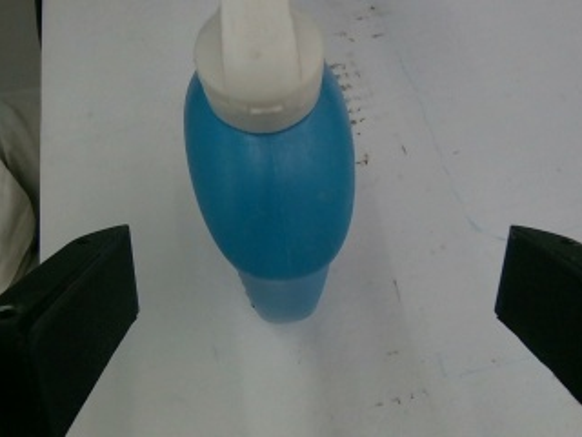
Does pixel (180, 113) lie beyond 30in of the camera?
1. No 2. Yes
1

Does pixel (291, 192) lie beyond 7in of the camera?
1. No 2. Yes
1

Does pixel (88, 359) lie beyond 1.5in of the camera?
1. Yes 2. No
1

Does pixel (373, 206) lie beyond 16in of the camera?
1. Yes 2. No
2

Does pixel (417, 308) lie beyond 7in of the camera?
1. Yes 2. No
1

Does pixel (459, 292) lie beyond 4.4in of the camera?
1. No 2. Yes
2

